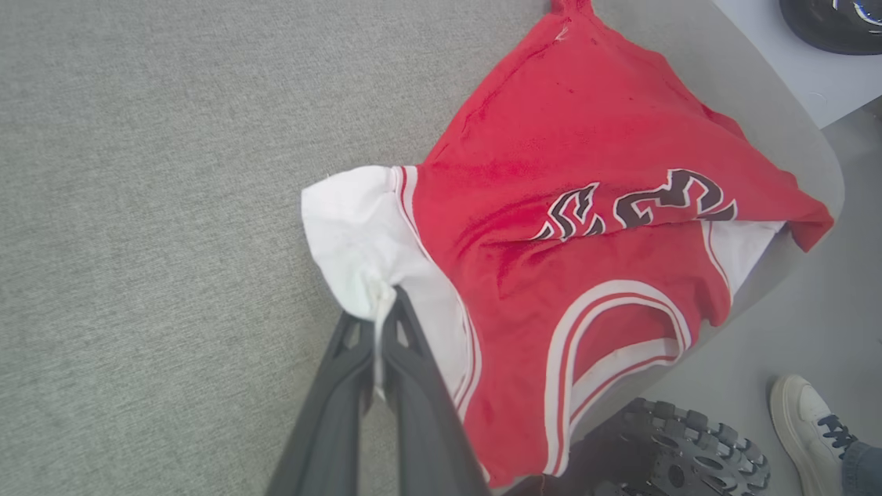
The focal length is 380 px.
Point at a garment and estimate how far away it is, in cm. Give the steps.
Pixel: (583, 157)
Opposite edges: (461, 108), (672, 364)
Size in pixels = sqrt((672 - 461)^2 + (364 - 108)^2) = 332 px
Actual size ≈ 23.3 cm
Distance = focal length * actual size / size in pixels = 380 * 23.3 / 332 = 26.7 cm
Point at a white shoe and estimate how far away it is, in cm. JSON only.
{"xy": [794, 439], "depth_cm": 67.4}
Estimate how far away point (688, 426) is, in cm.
44.9
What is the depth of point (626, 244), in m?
0.265
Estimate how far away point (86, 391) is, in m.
0.161
